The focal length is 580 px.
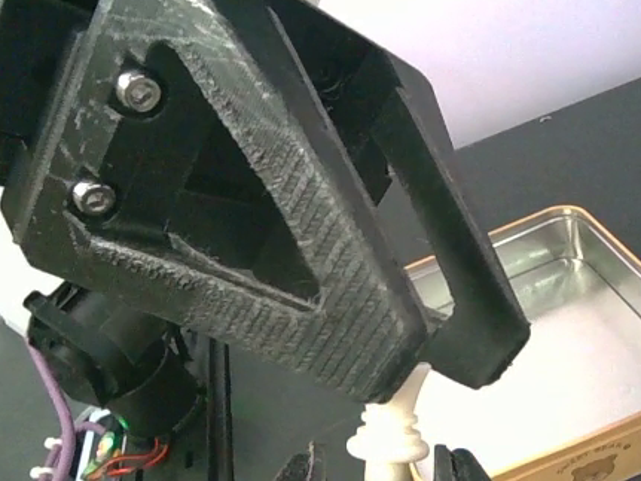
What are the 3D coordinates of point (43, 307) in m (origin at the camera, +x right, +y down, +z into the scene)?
(-0.167, 0.041, 0.361)

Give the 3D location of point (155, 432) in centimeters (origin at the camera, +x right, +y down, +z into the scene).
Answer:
(-12.1, 14.1, 42.7)

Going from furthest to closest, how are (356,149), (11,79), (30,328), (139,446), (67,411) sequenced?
(67,411), (139,446), (30,328), (356,149), (11,79)

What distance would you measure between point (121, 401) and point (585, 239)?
0.350m

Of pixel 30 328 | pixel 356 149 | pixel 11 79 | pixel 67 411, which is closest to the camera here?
pixel 11 79

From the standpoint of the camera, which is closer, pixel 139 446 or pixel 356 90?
pixel 356 90

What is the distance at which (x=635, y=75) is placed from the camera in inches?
27.95

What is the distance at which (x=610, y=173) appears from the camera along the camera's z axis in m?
0.519

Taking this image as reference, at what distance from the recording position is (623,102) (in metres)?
0.603

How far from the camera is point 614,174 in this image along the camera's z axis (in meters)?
0.515

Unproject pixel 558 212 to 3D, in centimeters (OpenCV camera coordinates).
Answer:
(17.5, -2.1, 41.9)

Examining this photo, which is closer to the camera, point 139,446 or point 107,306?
point 107,306

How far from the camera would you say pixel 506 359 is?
10.7cm

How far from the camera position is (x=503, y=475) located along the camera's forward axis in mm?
277

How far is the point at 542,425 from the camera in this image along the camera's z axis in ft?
1.139

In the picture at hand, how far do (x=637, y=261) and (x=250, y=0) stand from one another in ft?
1.098

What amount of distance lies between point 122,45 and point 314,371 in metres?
0.060

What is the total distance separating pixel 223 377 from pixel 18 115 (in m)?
0.388

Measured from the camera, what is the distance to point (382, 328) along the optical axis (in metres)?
0.080

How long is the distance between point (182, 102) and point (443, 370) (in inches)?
2.77

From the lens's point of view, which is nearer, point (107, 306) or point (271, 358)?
point (271, 358)

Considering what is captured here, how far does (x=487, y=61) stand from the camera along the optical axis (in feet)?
2.223

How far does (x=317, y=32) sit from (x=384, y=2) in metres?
0.545
